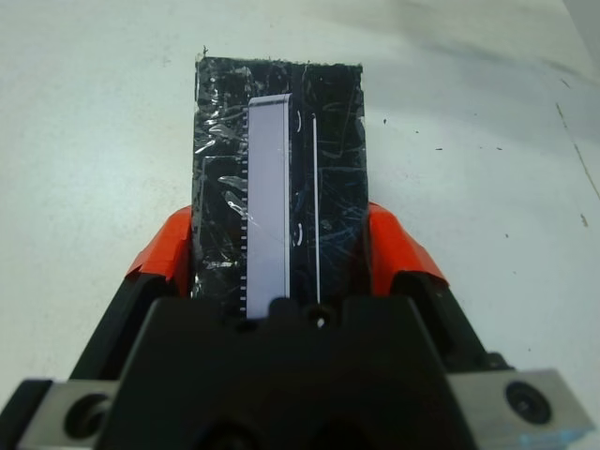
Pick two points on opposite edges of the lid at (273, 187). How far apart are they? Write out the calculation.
Real size ≈ 6.4 cm
Opposite edges: (192, 187), (367, 187)
Size in the image = 367 − 192 = 175 px
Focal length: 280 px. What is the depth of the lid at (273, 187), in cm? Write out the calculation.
Depth = focal length × real size / size in the image = 280 × 6.4 / 175 = 10.2 cm
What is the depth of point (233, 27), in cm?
15.3
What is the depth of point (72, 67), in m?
0.130
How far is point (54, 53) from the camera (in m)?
0.131
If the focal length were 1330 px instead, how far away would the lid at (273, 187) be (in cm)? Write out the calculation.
Depth = focal length × real size / size in the image = 1330 × 6.4 / 175 = 48.6 cm
